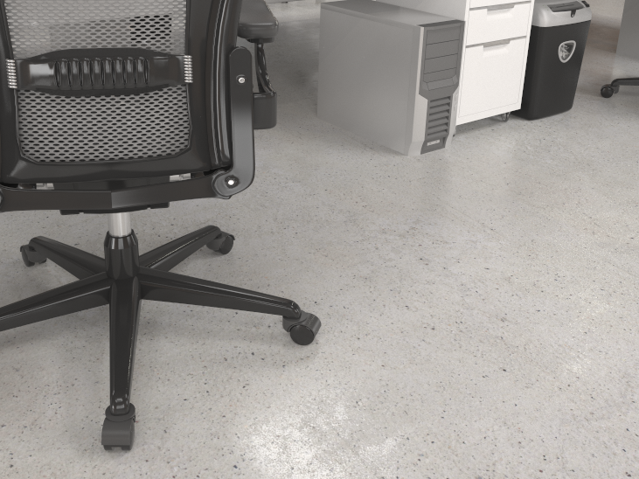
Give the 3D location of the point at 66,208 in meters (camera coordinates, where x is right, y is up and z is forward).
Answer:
(-0.40, 0.05, 1.23)

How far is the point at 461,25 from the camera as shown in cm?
258

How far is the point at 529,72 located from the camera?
3.00 metres

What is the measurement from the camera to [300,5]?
533cm

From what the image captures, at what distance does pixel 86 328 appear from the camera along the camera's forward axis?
168 cm

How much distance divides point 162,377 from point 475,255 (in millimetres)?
893

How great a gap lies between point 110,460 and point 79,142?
1.79 feet

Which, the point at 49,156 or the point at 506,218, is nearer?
the point at 49,156

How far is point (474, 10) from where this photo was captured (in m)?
2.64

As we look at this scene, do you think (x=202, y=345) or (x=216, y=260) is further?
(x=216, y=260)

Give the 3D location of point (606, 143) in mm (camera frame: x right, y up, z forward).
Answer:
(1070, 356, 2862)

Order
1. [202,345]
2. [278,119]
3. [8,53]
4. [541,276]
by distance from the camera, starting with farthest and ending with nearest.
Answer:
[278,119], [541,276], [202,345], [8,53]

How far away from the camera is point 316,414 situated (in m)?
1.46

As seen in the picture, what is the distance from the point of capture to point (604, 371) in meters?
1.60

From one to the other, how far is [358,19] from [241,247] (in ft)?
3.58

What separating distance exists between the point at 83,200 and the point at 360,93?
1.71 m

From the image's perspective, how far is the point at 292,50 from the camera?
408cm

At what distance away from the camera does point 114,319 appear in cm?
151

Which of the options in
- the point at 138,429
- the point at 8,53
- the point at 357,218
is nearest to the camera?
the point at 8,53

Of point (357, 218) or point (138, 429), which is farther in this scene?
point (357, 218)

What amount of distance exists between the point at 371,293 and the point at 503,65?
1.40 m

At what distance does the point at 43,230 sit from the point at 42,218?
0.08 m

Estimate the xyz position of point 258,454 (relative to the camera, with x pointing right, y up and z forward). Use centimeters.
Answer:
(-10, -36, 136)
